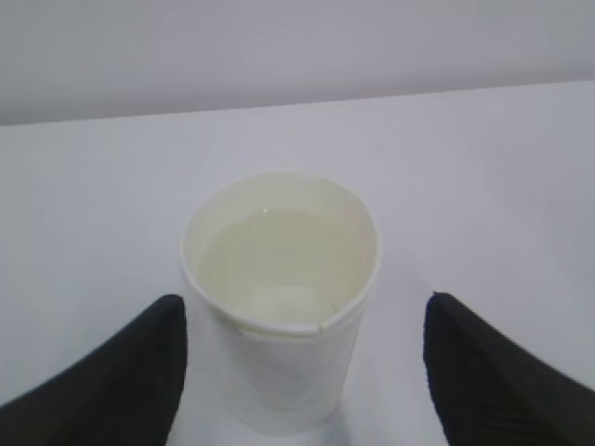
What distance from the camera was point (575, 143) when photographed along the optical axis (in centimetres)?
38.1

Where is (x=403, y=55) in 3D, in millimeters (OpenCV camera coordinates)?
(99, -143, 430)

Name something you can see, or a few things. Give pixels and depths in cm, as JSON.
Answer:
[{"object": "table", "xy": [465, 167], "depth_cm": 35.1}]

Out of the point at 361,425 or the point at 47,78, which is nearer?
the point at 361,425

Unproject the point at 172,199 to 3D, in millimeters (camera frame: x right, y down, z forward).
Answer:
(-87, -6, 317)

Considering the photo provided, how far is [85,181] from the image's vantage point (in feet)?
1.083

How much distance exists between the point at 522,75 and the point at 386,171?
23.0 centimetres

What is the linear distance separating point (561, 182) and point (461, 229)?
103 mm

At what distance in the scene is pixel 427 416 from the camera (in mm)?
200

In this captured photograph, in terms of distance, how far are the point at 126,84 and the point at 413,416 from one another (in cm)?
34.8

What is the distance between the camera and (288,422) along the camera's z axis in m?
0.190

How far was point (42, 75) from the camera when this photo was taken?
15.25 inches

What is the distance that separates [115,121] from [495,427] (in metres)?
0.395

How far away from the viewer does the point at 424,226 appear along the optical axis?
29.3 cm

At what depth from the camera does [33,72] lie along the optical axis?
1.262 feet

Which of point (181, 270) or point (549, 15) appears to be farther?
point (549, 15)

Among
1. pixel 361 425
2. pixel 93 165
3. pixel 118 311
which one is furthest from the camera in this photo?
pixel 93 165

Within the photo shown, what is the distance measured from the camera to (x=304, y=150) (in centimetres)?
36.9
